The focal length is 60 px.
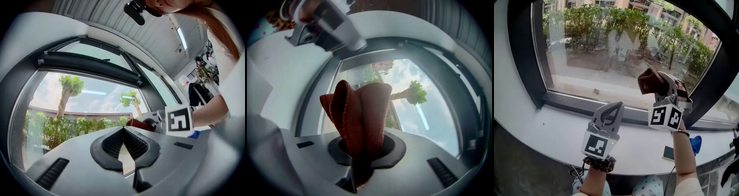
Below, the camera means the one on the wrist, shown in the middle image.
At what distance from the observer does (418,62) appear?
0.939 feet

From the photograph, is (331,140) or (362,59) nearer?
(331,140)

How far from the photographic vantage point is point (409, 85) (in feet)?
0.861

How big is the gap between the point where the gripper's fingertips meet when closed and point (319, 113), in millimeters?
211

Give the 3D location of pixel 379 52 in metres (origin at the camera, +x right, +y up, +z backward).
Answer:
(0.110, 0.442, -0.494)

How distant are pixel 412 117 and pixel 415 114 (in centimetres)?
1.8

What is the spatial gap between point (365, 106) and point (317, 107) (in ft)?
0.771

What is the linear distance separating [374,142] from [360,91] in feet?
0.216

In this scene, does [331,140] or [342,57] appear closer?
[331,140]

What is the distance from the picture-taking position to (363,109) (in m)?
0.068

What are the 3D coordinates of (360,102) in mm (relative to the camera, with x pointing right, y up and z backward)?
(-11, -8, -71)

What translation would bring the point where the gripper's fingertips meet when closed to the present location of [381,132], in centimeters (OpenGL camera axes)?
(2.1, 1.3, 4.8)

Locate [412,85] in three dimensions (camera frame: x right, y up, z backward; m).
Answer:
(0.225, 0.057, -0.259)

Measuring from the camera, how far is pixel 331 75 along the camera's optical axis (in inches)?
12.40

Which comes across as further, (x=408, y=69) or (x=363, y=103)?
(x=408, y=69)

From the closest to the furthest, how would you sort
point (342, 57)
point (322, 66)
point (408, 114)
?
point (408, 114) < point (322, 66) < point (342, 57)

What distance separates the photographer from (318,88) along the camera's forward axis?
0.679ft

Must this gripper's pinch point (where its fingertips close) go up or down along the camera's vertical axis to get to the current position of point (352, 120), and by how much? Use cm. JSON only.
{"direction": "up", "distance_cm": 2.7}

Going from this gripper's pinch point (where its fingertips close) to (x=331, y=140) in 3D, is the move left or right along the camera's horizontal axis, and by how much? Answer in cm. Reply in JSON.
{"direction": "left", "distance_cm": 3.8}

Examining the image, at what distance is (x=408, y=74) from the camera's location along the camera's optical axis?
0.302 metres

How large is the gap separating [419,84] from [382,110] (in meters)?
0.323

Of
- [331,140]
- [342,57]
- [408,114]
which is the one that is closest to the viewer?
[331,140]

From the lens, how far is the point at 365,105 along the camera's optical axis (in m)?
0.068

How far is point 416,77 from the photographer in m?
0.275

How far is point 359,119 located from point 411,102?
25.1cm

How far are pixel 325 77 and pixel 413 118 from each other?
45.2 cm

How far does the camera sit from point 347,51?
1.454 ft
